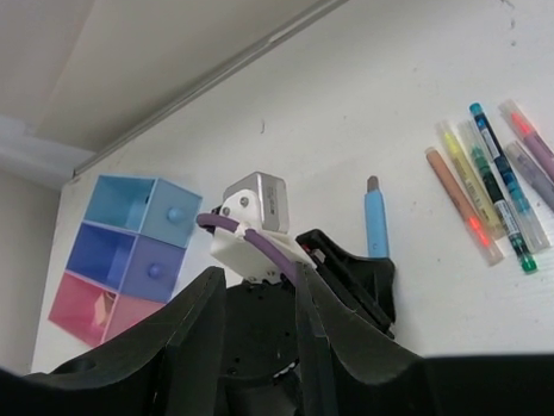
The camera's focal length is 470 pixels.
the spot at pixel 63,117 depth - 34 inches
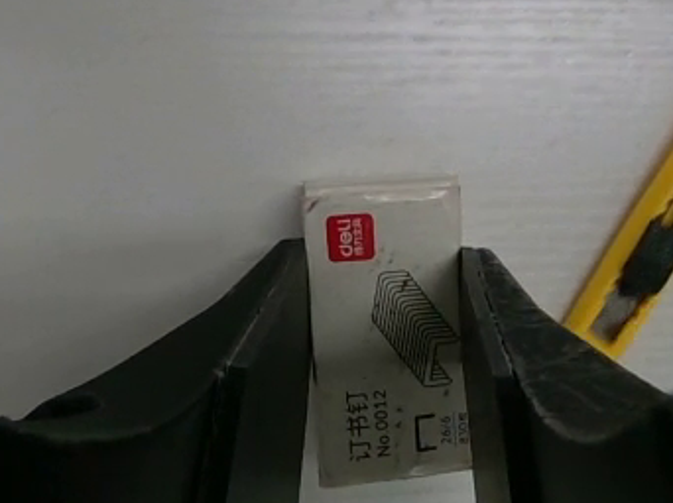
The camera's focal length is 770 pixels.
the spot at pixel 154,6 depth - 6 inches
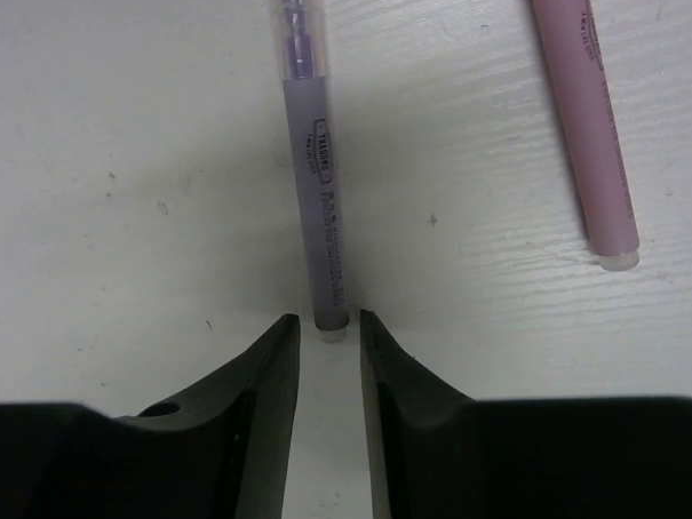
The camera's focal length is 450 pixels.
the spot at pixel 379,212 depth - 5 inches
